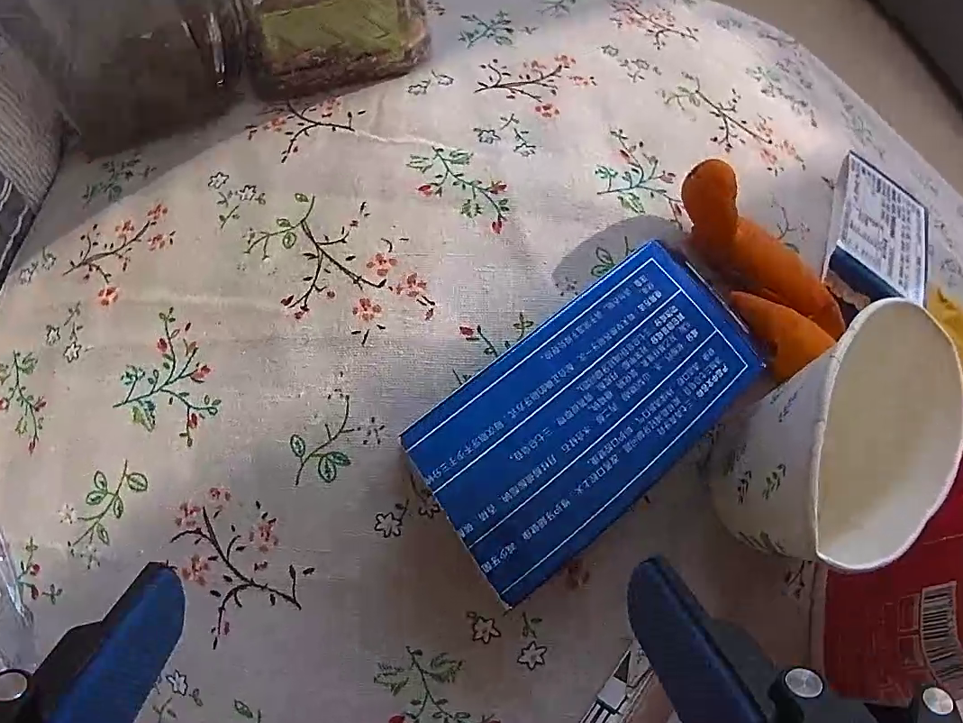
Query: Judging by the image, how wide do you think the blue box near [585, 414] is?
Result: 54 millimeters
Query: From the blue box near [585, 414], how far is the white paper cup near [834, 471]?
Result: 69 millimeters
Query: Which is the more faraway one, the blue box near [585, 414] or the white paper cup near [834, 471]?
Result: the blue box
